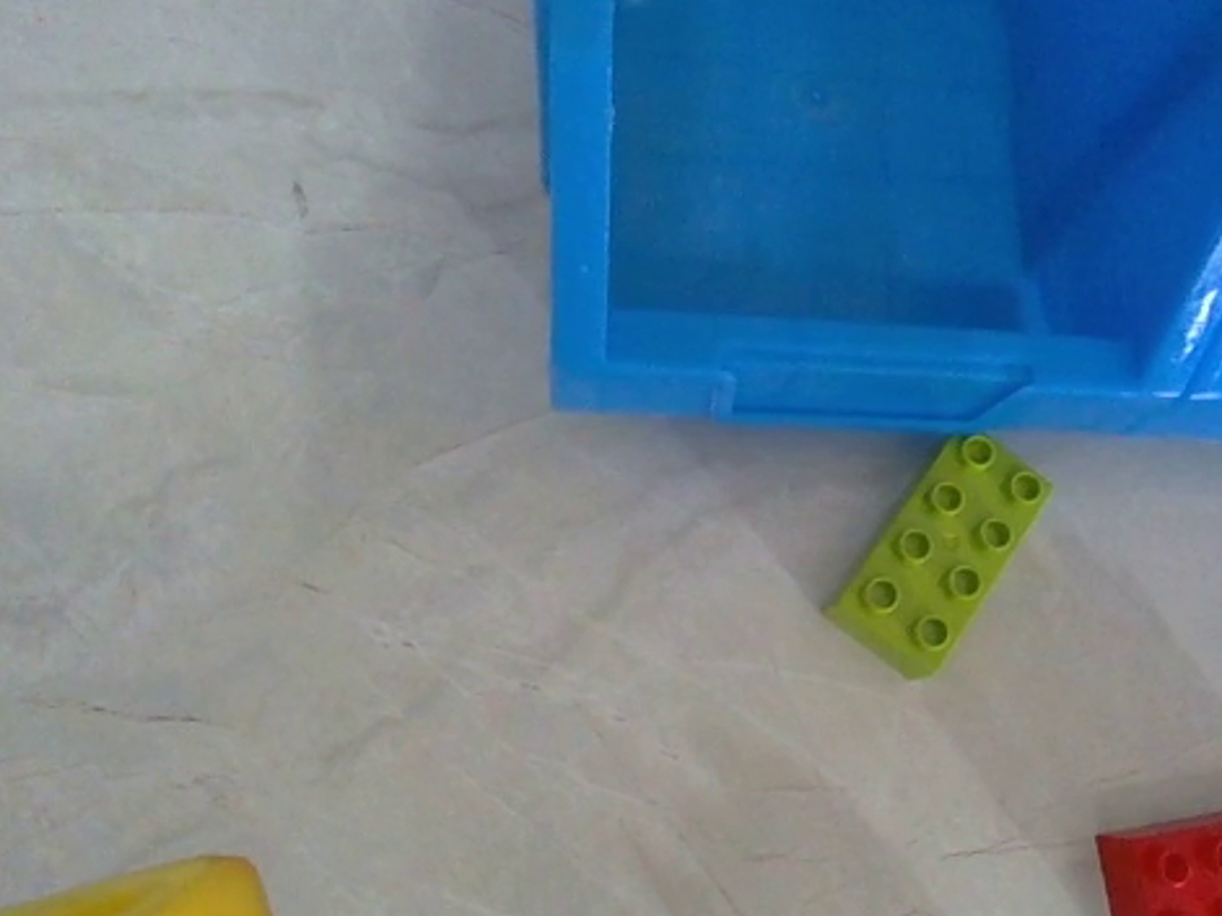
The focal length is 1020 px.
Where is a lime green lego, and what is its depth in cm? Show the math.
Location: (919, 587)
Edge pixels: (875, 650), (1012, 458)
Size in the image = sqrt((1012 - 875)^2 + (650 - 458)^2) = 236 px
Physical size ≈ 6.5 cm
Depth = focal length * physical size / size in the image = 1020 * 6.5 / 236 = 28.1 cm
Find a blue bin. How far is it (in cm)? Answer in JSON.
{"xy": [943, 167], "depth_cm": 31.4}
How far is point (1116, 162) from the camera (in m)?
0.266
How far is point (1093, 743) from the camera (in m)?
0.283
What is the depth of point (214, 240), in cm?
26.9
